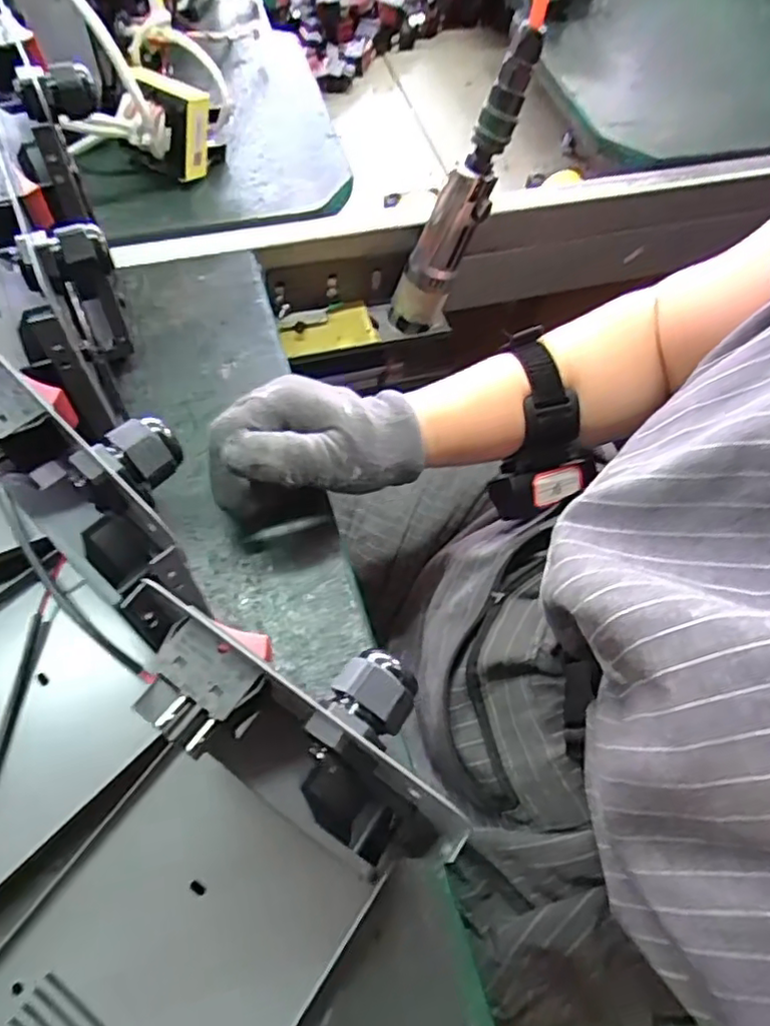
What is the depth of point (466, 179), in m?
0.469
